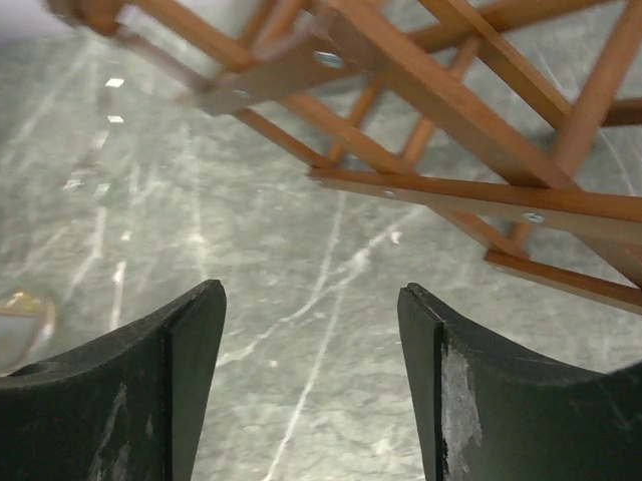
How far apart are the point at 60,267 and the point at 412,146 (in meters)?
0.37

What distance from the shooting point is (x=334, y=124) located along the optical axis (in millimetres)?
236

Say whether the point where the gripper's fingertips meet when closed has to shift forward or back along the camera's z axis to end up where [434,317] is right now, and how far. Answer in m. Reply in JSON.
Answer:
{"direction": "back", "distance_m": 0.044}

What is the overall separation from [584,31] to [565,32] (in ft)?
0.04

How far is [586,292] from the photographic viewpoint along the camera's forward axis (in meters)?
0.24

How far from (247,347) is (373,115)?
0.729 ft

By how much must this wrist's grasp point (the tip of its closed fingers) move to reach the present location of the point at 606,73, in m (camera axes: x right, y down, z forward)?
(0.114, -0.083, 0.016)

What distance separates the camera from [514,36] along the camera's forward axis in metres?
0.35

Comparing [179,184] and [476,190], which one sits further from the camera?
[179,184]

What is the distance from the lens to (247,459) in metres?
0.34

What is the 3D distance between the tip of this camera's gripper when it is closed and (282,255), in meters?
0.22

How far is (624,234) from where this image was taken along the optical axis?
14.3 cm

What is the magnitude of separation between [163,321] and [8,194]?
49.2cm

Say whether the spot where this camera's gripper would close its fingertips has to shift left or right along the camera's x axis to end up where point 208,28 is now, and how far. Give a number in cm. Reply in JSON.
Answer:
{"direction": "left", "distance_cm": 5.0}

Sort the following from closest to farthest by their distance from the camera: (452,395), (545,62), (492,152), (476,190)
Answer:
(452,395), (492,152), (476,190), (545,62)

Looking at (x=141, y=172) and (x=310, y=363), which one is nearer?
(x=310, y=363)

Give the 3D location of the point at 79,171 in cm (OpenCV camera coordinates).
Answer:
(-25.4, -7.2, 45.8)

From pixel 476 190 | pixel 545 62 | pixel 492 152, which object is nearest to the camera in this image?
pixel 492 152

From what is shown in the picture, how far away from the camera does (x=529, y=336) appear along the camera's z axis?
303mm

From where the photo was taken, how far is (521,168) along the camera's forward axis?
159 millimetres

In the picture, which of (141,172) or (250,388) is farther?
(141,172)

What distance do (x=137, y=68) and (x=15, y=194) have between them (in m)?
0.19

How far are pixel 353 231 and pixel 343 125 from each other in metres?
0.13

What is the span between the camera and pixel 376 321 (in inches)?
13.22

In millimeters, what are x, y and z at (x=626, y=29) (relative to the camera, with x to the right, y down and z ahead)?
(119, -83, 166)

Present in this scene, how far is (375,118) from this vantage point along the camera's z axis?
370mm

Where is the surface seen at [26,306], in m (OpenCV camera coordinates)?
(-0.268, 0.060, 0.397)
